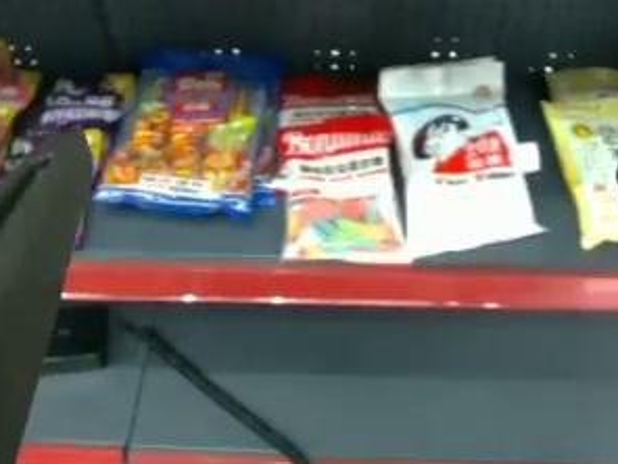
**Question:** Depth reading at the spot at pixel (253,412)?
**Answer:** 0.957 metres

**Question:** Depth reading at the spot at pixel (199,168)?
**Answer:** 0.689 metres

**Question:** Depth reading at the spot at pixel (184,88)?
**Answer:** 0.754 metres

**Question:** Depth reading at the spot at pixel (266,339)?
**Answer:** 1.030 metres

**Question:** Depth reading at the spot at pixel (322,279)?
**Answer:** 0.657 metres

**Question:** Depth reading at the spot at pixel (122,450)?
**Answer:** 0.927 metres

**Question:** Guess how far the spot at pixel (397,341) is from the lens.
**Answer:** 1.030 metres

